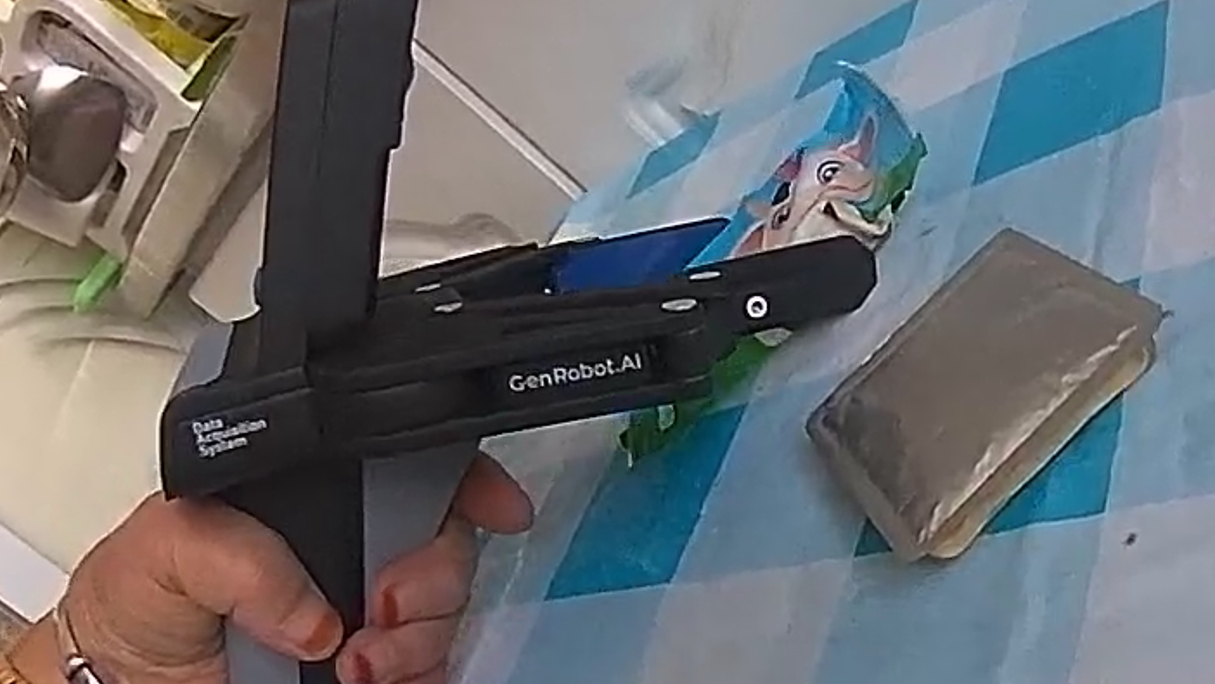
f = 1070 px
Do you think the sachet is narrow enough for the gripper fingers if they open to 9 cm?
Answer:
Yes.
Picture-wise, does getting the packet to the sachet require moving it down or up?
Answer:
Down.
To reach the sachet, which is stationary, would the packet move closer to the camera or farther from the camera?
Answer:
Closer.
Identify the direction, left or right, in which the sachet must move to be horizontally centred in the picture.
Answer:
Left.
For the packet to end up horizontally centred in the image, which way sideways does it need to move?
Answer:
Left.
